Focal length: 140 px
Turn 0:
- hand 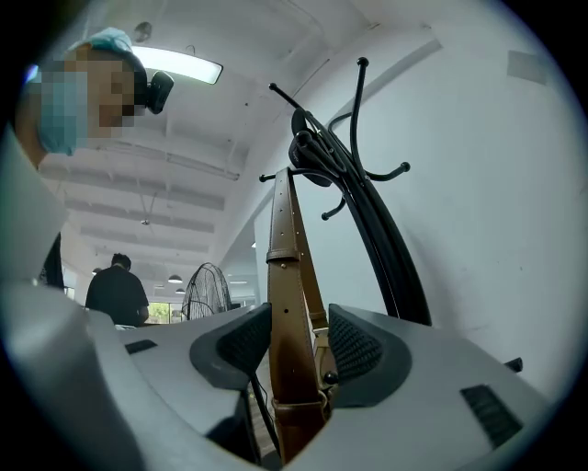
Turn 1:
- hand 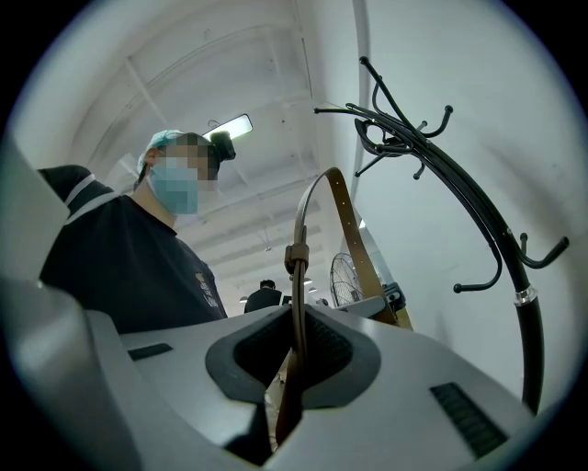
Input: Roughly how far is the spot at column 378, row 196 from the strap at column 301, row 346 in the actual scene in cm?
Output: 130.5 cm.
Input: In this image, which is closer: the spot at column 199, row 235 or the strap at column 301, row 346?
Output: The strap at column 301, row 346.
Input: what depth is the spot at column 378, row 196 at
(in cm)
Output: 109.6 cm.
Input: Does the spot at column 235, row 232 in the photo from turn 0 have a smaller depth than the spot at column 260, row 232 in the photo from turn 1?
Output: Yes.
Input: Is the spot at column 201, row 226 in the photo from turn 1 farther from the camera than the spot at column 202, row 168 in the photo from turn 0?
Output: Yes.
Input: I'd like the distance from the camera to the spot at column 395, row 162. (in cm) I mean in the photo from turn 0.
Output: 49.0 cm.
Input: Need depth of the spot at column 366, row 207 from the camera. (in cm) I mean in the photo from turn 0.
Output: 20.3 cm.
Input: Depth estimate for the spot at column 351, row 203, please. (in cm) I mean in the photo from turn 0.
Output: 23.1 cm.
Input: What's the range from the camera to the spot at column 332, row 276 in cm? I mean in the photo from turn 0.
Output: 68.0 cm.
